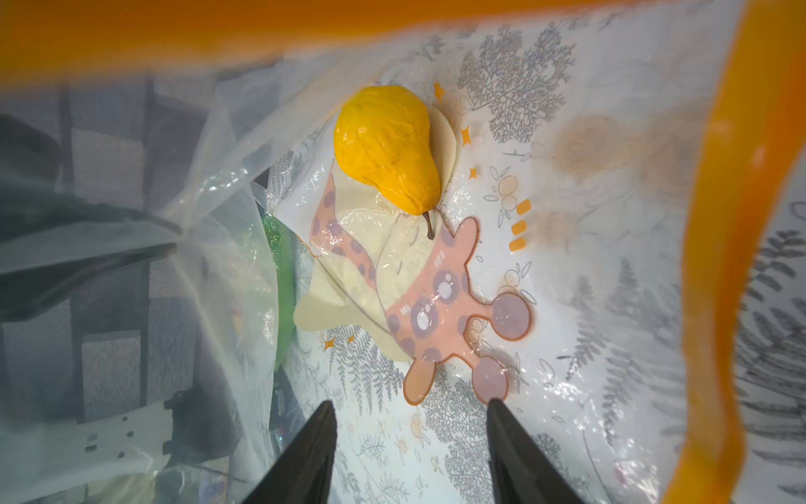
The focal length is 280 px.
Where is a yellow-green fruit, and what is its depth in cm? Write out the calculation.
Location: (382, 124)
Endpoints: (337, 160), (429, 144)
Span in pixels = sqrt((429 - 337)**2 + (160 - 144)**2) = 93 px
True span ~ 6.6 cm
Depth = focal length * true span / span in pixels = 280 * 6.6 / 93 = 19.9 cm
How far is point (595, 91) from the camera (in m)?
0.14
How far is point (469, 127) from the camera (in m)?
0.19
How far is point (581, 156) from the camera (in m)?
0.14
